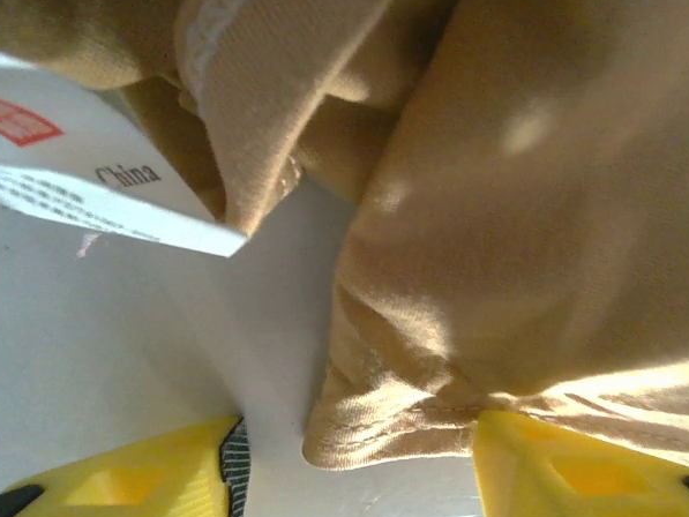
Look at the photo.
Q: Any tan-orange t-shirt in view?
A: Yes.
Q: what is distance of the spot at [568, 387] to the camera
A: Approximately 0.082 metres.
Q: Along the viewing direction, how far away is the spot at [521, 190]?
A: Approximately 0.070 metres.
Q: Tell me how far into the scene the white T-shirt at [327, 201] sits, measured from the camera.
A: No white T-shirt in view, so I can't say.
